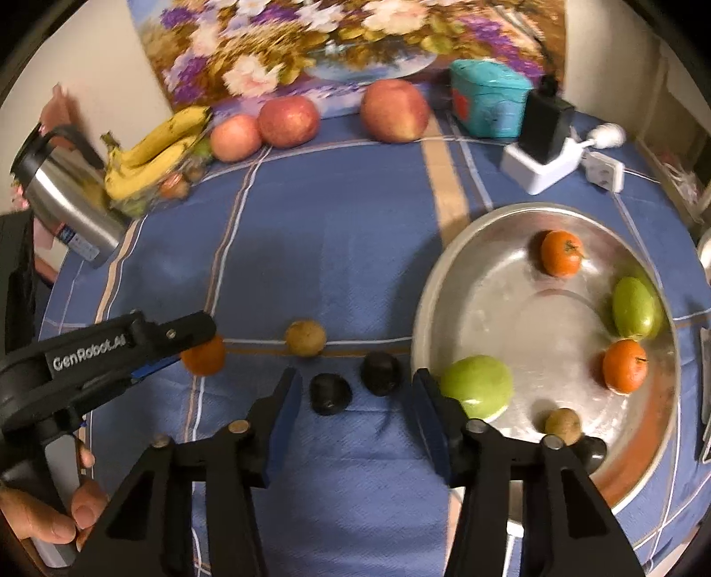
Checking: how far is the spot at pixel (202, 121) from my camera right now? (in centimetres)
25.2

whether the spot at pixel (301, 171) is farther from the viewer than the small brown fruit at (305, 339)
Yes.

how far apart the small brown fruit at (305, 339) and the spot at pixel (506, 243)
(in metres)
0.161

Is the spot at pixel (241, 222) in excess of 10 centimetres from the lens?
Yes.

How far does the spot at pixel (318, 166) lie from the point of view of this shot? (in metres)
0.264

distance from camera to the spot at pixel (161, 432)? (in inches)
7.1

